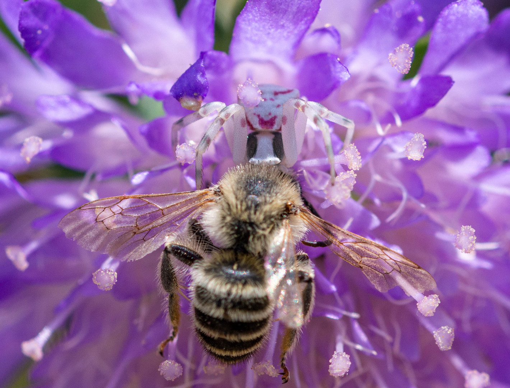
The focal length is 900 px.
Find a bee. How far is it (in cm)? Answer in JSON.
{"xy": [235, 255], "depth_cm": 4.2}
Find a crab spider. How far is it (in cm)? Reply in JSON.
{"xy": [265, 128], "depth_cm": 4.4}
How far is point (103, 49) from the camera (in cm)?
4.9
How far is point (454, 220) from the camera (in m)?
0.049
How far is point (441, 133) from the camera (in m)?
0.048
